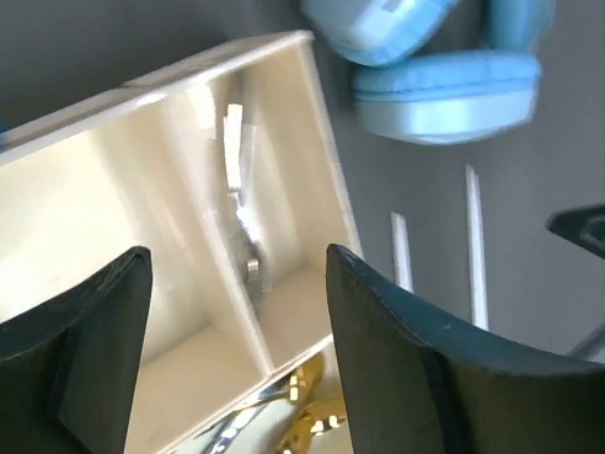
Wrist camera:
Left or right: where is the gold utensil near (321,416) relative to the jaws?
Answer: right
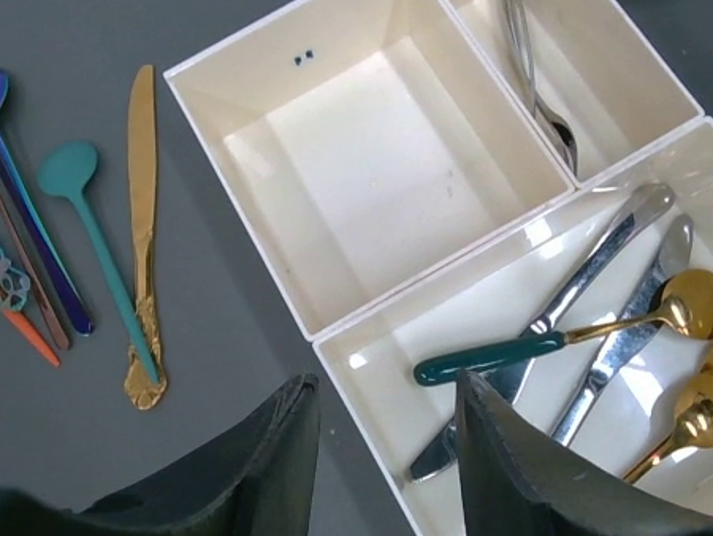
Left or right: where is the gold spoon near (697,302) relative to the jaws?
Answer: right
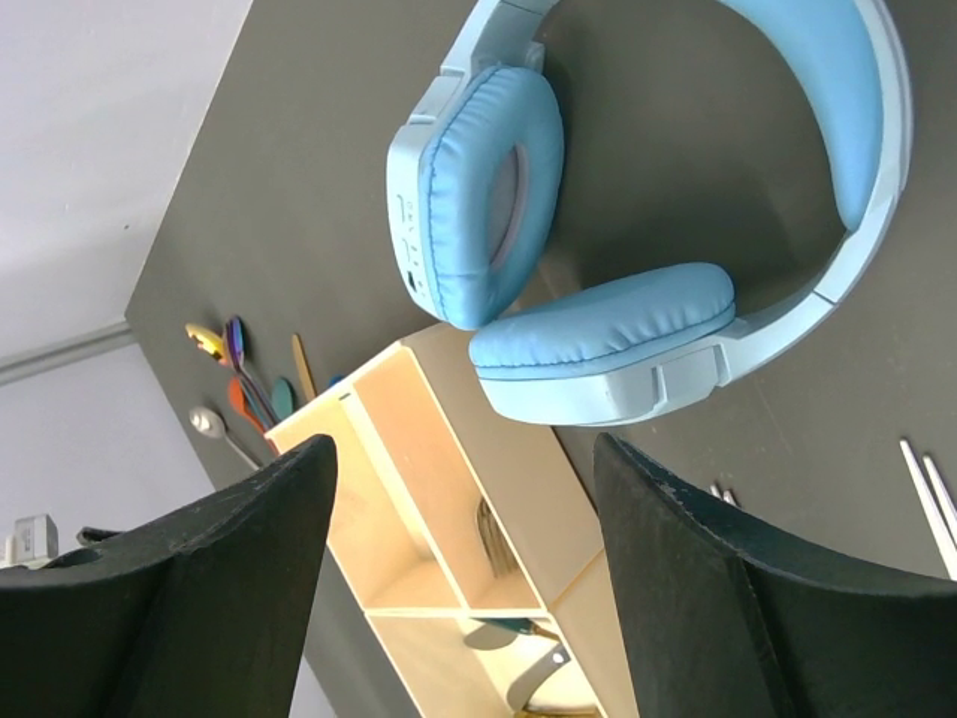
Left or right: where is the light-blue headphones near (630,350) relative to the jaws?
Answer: right
